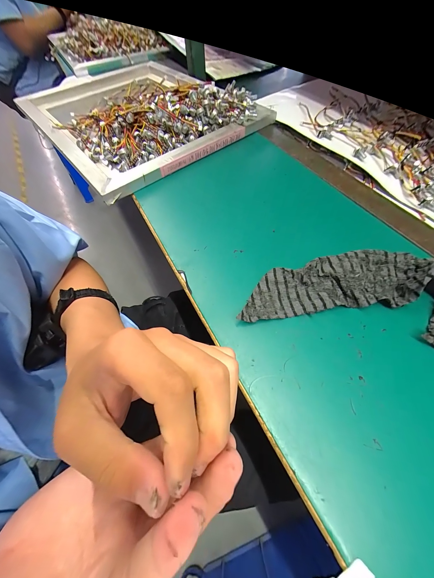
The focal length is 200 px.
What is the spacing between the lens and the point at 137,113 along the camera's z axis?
416 millimetres

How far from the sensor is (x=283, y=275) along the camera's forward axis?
0.832 feet

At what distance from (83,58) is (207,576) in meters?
1.722

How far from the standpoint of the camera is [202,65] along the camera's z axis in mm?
604

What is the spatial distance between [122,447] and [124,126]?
52.9cm

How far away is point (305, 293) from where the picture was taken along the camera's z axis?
24.3 centimetres

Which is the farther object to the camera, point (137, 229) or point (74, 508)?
point (137, 229)

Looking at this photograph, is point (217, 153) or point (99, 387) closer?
point (99, 387)

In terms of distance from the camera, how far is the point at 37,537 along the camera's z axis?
12.2cm

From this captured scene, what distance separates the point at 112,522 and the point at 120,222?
155.4cm

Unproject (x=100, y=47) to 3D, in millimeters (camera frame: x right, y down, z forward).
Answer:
(-397, -824, 693)

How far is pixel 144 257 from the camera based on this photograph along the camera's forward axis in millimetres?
1362

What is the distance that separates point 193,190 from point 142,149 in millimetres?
169

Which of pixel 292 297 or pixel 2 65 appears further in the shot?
pixel 2 65

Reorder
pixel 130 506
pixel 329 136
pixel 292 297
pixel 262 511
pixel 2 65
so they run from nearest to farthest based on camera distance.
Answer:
1. pixel 130 506
2. pixel 292 297
3. pixel 329 136
4. pixel 262 511
5. pixel 2 65

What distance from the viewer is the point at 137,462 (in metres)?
0.093

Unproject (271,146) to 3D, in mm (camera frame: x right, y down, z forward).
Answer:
(115, -300, 427)

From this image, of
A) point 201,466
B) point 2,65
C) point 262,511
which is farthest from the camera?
point 2,65

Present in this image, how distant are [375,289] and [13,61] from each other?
1.715 metres

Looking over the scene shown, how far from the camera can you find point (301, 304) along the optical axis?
239mm

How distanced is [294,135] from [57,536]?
2.094 ft

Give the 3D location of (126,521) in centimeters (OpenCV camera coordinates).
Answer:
(-5.1, 13.2, 11.5)

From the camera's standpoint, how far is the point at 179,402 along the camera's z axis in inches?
3.48
